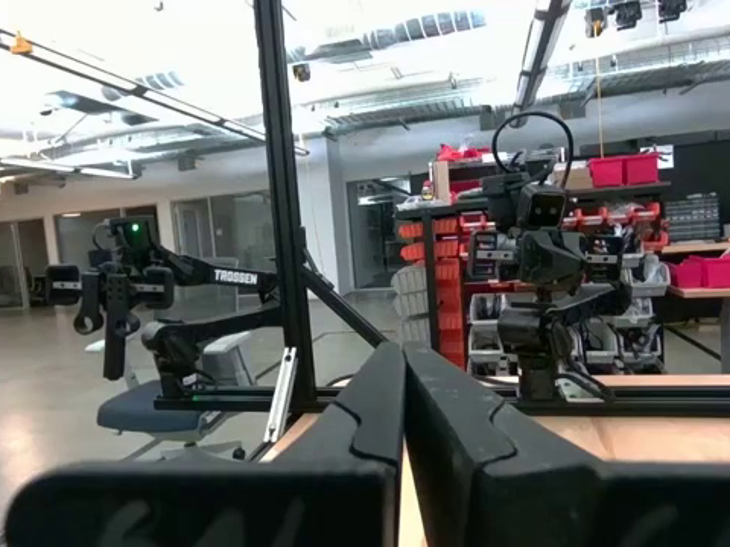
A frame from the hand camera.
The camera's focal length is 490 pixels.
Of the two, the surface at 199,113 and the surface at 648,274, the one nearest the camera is the surface at 648,274.
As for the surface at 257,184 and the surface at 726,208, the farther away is the surface at 257,184.
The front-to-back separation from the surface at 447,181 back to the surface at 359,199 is 2.35 m.
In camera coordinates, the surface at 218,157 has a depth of 5.28 m.
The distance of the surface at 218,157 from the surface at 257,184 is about 0.52 m.
